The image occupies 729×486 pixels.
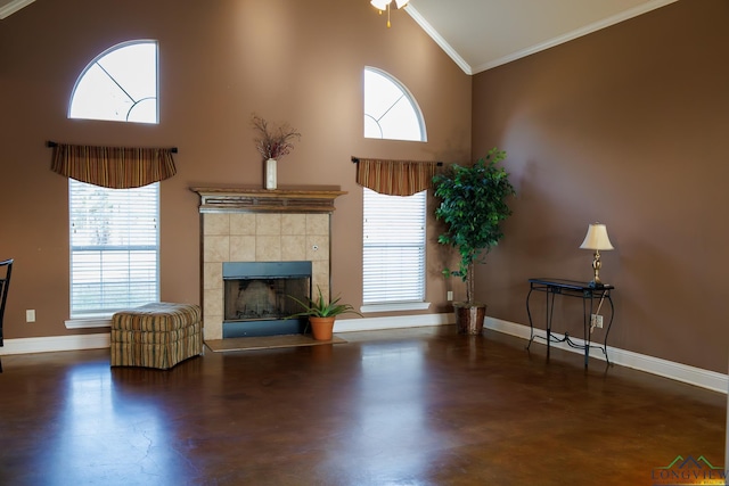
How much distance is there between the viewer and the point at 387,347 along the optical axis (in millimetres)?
6191

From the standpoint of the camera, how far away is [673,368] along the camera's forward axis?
16.7 ft

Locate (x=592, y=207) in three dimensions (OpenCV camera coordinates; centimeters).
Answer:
(222, -34, 585)

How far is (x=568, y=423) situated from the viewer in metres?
3.95

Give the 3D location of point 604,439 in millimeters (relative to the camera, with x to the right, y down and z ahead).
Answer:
(1456, 1197, 3660)

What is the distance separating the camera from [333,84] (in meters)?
6.86

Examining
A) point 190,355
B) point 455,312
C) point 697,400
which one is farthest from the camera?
point 455,312

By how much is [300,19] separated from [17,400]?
4.67 meters

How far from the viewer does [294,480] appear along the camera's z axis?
302 centimetres

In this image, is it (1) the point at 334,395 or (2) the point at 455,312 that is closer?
(1) the point at 334,395

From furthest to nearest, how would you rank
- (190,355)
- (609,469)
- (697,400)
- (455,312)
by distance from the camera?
(455,312), (190,355), (697,400), (609,469)

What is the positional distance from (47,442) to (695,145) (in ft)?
16.8

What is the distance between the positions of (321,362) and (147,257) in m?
2.17

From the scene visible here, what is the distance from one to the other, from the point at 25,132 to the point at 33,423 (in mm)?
3080

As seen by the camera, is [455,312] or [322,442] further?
[455,312]

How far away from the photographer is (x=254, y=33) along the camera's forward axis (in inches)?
256

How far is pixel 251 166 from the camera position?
6.52 meters

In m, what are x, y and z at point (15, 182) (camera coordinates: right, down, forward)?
(-3.28, -0.57, 5.66)

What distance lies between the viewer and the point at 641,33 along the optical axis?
5344 mm

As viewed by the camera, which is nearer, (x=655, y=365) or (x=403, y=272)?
(x=655, y=365)

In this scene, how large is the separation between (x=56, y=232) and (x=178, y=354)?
178 cm

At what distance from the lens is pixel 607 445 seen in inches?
140

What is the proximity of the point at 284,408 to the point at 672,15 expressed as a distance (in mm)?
4480
